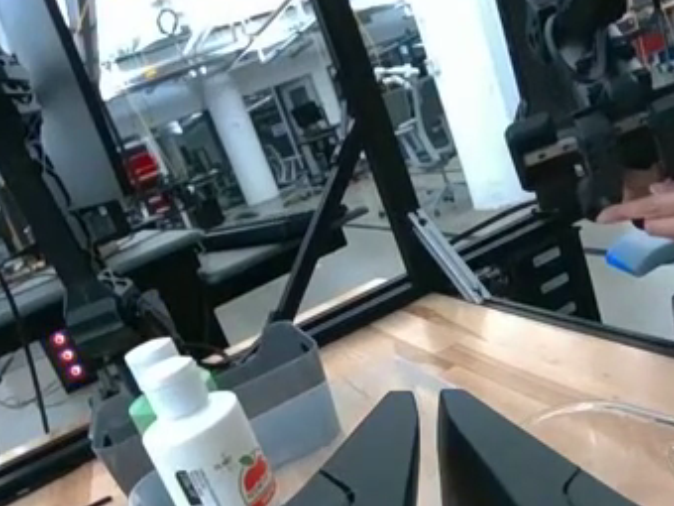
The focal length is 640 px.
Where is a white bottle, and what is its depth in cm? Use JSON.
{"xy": [211, 463], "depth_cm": 34.4}
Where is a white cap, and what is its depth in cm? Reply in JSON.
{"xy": [175, 387], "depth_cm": 30.1}
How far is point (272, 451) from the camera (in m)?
0.519
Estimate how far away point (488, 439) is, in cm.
8.4
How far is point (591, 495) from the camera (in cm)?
6.8
